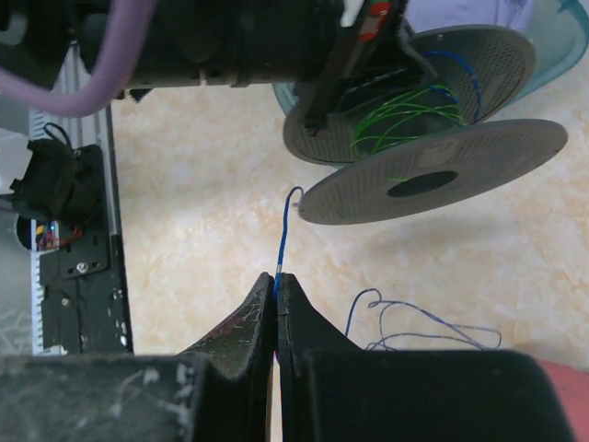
Question: which one closer to camera, the spot at (405, 278) or the spot at (352, 38)?
Answer: The spot at (352, 38)

Question: Taking the spot at (430, 205) as the reference, how far behind it is the spot at (114, 190) in depth?
Answer: 201 mm

Question: What's the camera's distance to the spot at (282, 122)?
Answer: 578 mm

Question: Which is farther out, the spot at (5, 261) or the spot at (560, 325)?
Answer: The spot at (5, 261)

Question: So how far is the spot at (114, 190) from the spot at (5, 261)?
Answer: 184 mm

